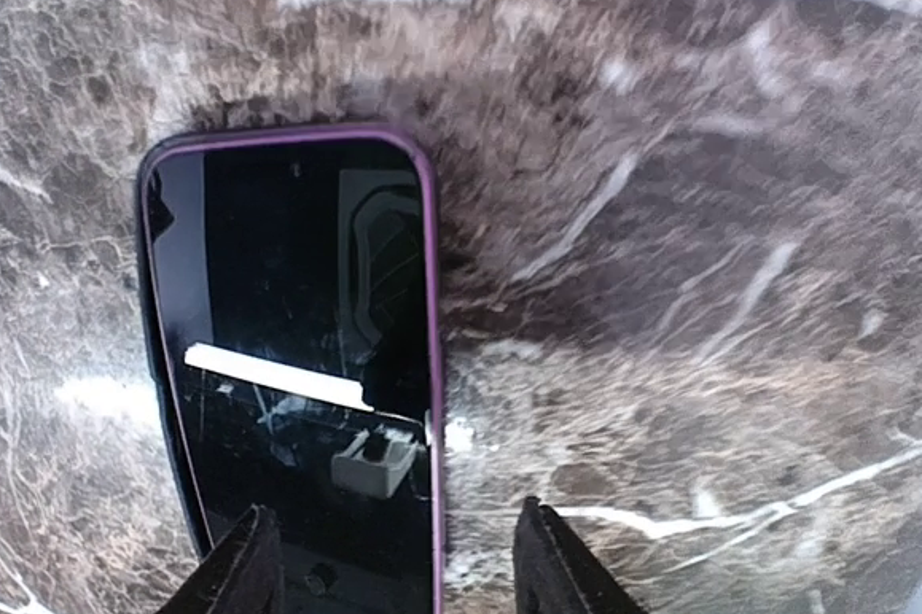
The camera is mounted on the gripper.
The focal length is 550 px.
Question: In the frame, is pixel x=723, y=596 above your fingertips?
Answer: No.

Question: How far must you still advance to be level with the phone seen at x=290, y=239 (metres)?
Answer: 0.056 metres forward.

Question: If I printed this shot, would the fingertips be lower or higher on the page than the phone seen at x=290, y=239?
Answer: The fingertips are lower in the shot.

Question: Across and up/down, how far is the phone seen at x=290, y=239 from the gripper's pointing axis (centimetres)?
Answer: Move the gripper 2.6 centimetres to the left and 3.5 centimetres up.

